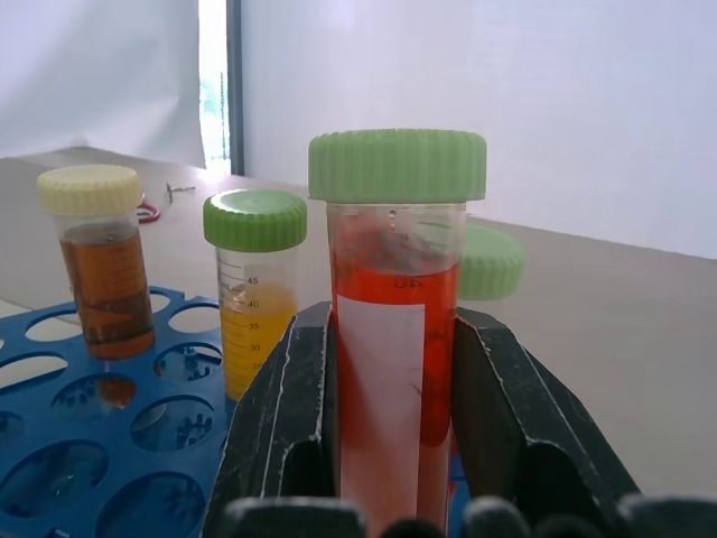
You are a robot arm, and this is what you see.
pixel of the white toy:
White toy not visible
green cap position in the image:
255,224
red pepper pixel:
Not in view
